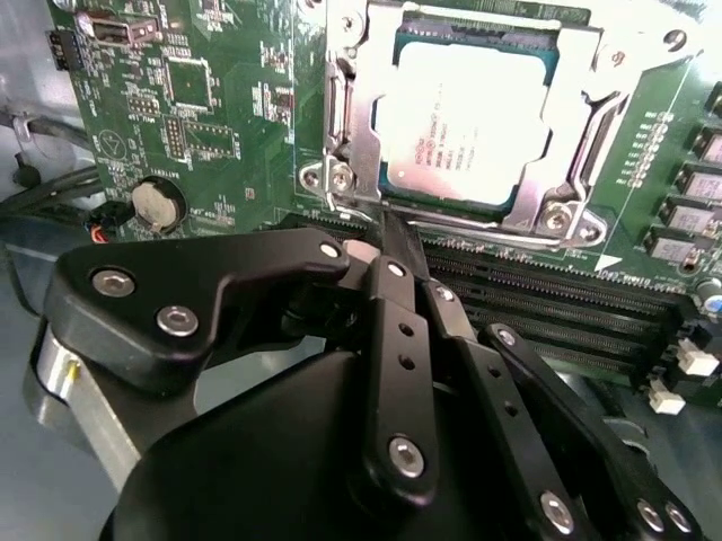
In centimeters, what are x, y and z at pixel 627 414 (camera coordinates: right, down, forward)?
(10.1, 5.6, 16.7)

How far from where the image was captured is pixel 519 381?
0.11m

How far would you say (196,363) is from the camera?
0.07m

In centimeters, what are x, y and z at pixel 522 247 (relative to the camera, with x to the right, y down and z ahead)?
(5.6, -0.7, 15.2)

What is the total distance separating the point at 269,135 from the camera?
15.6cm

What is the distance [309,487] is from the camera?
0.204ft

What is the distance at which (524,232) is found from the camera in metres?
0.14

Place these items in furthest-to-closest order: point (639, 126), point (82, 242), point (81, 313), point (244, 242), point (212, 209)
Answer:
1. point (82, 242)
2. point (212, 209)
3. point (639, 126)
4. point (244, 242)
5. point (81, 313)

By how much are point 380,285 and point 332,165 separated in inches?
2.26

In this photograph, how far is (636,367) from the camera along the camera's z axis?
15.9cm

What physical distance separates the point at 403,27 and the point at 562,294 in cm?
10.2

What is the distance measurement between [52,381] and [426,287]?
0.290ft

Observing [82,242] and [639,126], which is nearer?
[639,126]

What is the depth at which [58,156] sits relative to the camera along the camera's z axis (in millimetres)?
210

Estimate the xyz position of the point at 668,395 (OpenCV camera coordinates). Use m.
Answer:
(0.105, 0.044, 0.150)

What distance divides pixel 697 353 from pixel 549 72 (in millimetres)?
99

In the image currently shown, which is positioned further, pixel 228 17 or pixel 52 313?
pixel 228 17

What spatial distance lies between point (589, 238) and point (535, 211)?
0.02m

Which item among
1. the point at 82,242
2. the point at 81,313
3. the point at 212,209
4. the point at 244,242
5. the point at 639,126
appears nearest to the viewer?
the point at 81,313

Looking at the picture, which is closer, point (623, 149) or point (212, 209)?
point (623, 149)

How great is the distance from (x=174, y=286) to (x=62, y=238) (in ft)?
0.64

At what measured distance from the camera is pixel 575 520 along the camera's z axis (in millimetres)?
67

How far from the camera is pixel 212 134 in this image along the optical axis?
0.16m
